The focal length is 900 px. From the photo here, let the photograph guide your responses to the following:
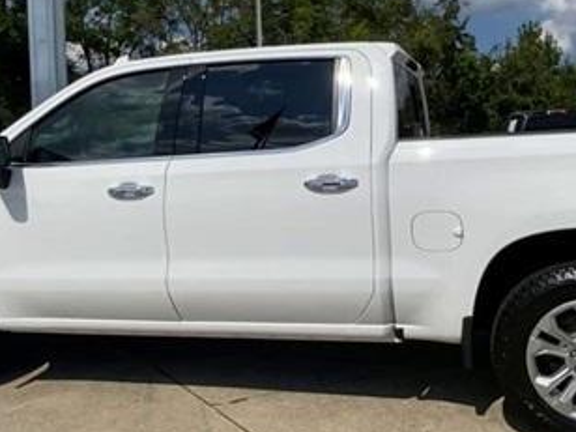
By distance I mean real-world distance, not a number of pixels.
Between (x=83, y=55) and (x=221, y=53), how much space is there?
99.1ft

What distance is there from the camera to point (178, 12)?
112 feet

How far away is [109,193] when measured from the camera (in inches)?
190

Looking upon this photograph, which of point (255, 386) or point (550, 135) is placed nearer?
point (550, 135)

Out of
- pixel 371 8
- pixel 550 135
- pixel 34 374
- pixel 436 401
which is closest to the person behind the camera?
pixel 550 135

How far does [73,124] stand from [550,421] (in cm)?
297

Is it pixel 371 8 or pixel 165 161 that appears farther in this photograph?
pixel 371 8

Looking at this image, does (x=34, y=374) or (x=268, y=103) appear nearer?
(x=268, y=103)

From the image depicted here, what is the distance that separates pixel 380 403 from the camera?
482 cm

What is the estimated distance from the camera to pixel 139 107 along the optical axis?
495 centimetres

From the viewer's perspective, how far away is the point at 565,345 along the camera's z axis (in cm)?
410

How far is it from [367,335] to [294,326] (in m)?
0.39

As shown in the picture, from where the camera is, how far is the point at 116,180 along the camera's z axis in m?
4.82

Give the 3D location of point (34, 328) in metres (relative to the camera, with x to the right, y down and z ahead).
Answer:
(-1.42, 0.63, 5.12)

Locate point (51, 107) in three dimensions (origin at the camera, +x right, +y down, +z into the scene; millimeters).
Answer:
(-1312, -603, 5071)

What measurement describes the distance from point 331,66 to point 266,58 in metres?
0.36

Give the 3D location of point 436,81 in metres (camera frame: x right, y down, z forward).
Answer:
(5.10, -4.62, 30.51)

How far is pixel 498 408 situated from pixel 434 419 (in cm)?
38

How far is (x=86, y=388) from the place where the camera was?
533 cm

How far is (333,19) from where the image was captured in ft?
105

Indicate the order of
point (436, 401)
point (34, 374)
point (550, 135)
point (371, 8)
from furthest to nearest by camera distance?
1. point (371, 8)
2. point (34, 374)
3. point (436, 401)
4. point (550, 135)

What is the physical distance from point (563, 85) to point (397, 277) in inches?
1450

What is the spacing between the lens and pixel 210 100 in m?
4.81
